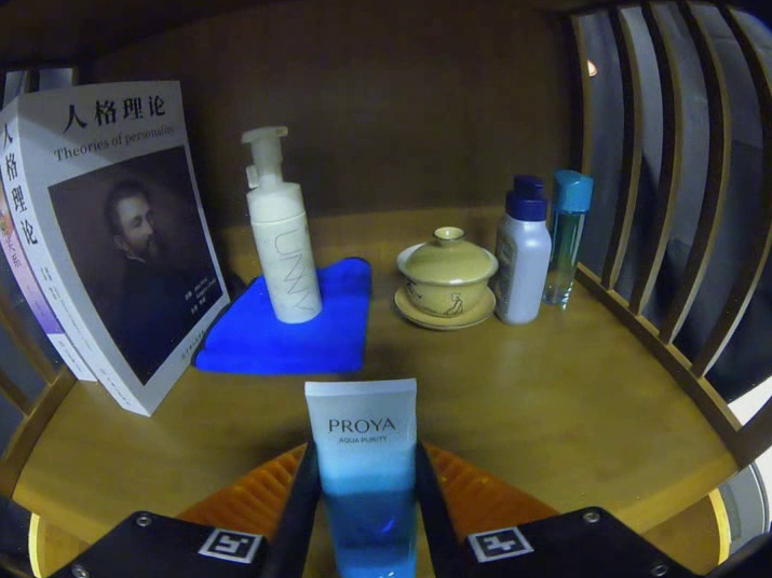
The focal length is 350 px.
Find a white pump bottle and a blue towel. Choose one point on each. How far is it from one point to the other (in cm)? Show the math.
White pump bottle: pixel (275, 195), depth ≈ 24.5 cm
Blue towel: pixel (256, 346), depth ≈ 26.4 cm
Difference in the image plane ≈ 13.1 cm
Depth difference = 26.4 - 24.5 = 1.9 cm
Total distance = √(difference in the image plane² + depth difference²) = √(13.1² + 1.9²) = 13.2 cm
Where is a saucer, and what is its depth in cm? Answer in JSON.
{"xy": [482, 311], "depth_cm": 29.0}
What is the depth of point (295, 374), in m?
0.260
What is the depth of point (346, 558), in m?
0.109
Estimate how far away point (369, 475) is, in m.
0.114
